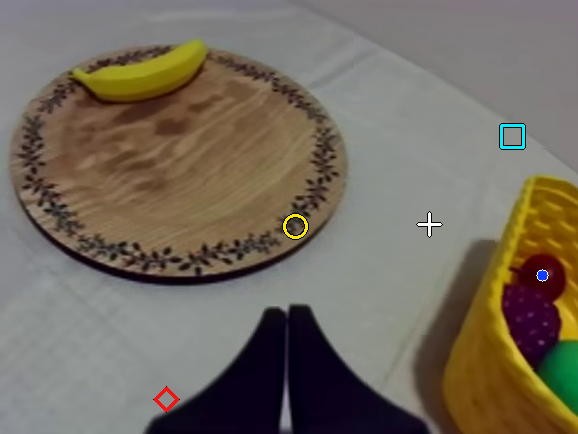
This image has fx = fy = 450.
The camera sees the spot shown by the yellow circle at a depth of 35.0 cm.
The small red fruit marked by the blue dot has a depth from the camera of 35.3 cm.
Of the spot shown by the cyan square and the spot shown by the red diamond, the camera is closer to the spot shown by the red diamond.
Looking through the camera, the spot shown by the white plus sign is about 40.7 cm away.
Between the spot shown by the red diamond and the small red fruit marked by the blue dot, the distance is 32.5 cm.
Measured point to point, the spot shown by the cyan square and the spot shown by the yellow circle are 39.1 cm apart.
